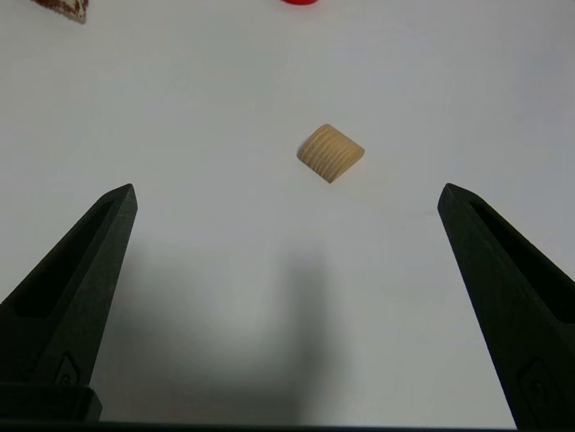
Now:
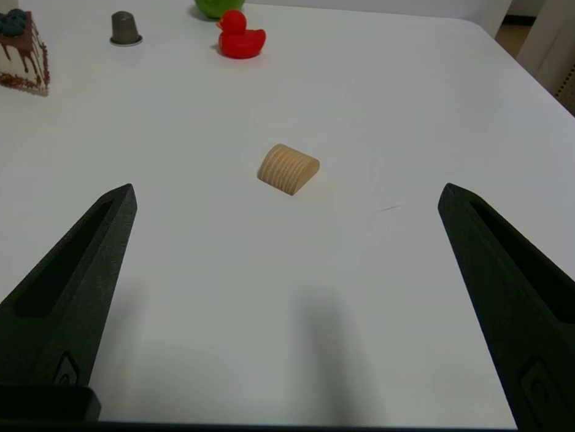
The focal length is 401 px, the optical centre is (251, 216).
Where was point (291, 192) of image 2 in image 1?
[330, 179]
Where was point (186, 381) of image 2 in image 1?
[203, 372]
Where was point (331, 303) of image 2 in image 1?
[354, 312]
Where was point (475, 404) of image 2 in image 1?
out of view
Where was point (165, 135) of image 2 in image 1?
[206, 91]
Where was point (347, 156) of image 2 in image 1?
[394, 144]
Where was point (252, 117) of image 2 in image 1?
[300, 82]
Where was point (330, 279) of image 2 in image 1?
[356, 285]
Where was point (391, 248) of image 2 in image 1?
[424, 259]
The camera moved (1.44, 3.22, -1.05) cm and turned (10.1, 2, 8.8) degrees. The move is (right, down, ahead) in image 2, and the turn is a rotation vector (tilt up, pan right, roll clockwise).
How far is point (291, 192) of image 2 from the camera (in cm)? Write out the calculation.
Same point in image 1: (330, 179)
Lens distortion: small
With the camera's turn undone = (330, 179) rotated by (-10.1, -2, -8.8) degrees = (314, 239)
Parallax in y = 239 − 192 = 47 px
Pixels from centre = 239 − 216 = 23 px
Depth = (focal length × move down − pixels from centre × move ahead) / parallax = (401 × 3.22 − 23 × (-1.05)) / 47 = (1291.22 − (-24.15)) / 47 = 1315.37 / 47 = 28.0 cm
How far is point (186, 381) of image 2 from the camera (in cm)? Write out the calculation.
Same point in image 1: (203, 372)
Lens distortion: small
With the camera's turn undone = (203, 372) rotated by (-10.1, -2, -8.8) degrees = (216, 468)
Parallax in y = 468 − 381 = 87 px
Pixels from centre = 468 − 216 = 252 px
Depth = (focal length × move down − pixels from centre × move ahead) / parallax = (401 × 3.22 − 252 × (-1.05)) / 87 = (1291.22 − (-264.6)) / 87 = 1555.82 / 87 = 17.9 cm
